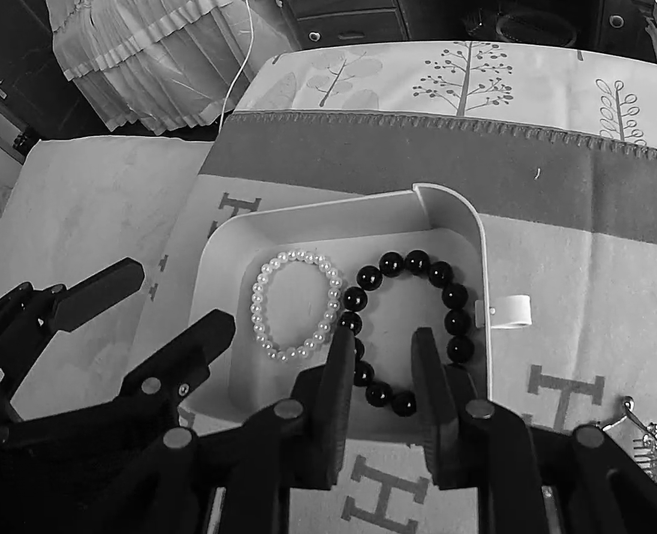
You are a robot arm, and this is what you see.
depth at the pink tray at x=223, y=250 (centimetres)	24.8
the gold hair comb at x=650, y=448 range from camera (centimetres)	12.4
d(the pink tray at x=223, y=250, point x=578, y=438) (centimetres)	23.1
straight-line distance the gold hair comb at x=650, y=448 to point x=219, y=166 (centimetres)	40.2
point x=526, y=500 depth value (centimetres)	4.8
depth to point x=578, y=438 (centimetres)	6.0
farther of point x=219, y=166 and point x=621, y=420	point x=219, y=166
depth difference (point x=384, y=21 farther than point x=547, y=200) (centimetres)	61.0
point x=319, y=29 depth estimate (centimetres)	92.2
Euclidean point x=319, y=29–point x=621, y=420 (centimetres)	112.8
